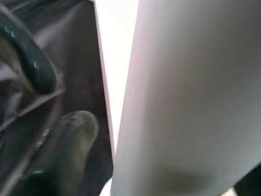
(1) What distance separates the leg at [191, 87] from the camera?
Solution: about 2.1 inches
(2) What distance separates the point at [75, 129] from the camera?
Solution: about 2.8 inches
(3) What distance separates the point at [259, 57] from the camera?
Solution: about 1.7 inches
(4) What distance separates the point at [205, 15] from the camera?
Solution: about 1.8 inches
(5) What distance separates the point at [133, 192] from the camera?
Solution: about 3.0 inches
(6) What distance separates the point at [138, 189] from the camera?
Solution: about 2.9 inches
